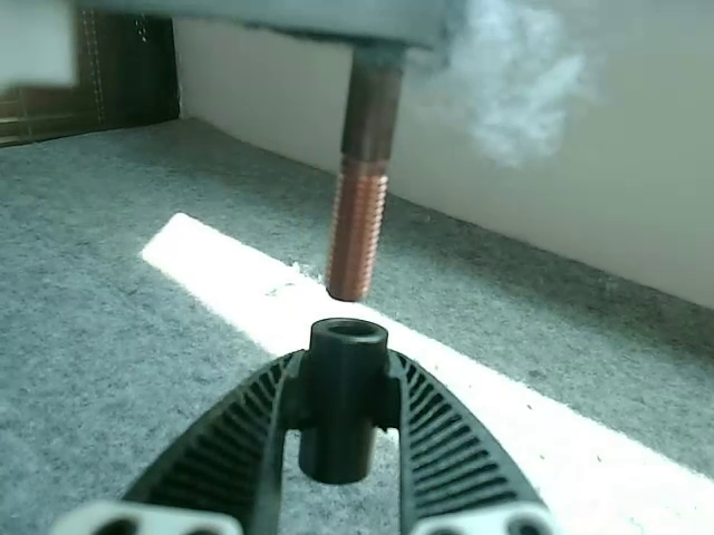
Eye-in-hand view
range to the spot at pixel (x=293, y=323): 338mm
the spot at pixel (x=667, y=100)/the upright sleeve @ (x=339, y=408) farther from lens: The spot at pixel (x=667, y=100)
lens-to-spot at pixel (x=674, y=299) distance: 413mm
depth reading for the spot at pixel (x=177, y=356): 301mm
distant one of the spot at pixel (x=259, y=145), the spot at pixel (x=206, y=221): The spot at pixel (x=259, y=145)
